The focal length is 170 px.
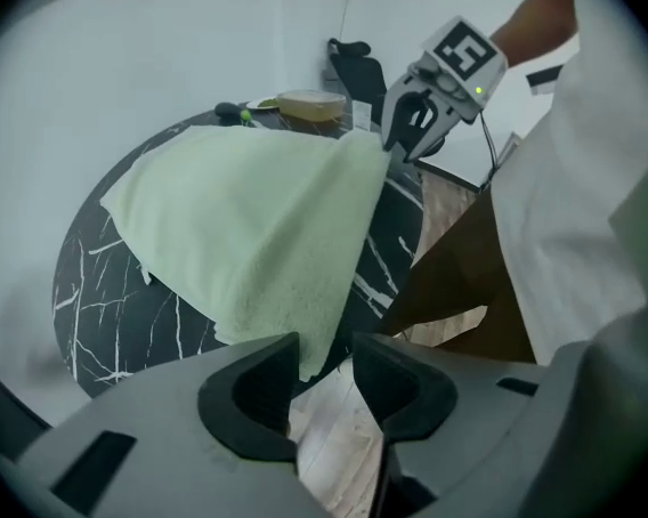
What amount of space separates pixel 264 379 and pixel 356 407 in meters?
0.910

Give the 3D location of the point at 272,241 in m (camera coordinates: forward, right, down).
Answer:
(0.130, -0.041, -0.014)

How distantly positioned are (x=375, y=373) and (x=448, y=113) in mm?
283

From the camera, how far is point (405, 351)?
0.067 metres

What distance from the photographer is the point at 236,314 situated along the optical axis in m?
0.113

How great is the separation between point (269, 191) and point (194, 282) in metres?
0.128

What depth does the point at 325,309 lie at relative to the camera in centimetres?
11.8

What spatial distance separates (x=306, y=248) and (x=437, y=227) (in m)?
1.356

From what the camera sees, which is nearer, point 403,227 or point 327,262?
point 327,262

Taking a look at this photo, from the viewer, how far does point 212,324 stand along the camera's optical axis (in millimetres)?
120

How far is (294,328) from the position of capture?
11.2 centimetres

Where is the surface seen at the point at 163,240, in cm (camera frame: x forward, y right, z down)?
(15.2, -18.2, -2.0)

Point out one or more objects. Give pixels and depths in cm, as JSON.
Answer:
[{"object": "towel", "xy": [250, 213], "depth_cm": 17.1}]

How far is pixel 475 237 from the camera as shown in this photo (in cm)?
19.4

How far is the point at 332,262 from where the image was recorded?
0.130 meters

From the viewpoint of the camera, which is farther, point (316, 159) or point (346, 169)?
point (316, 159)

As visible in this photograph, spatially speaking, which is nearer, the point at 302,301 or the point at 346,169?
the point at 302,301

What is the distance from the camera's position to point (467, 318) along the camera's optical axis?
2.770 ft
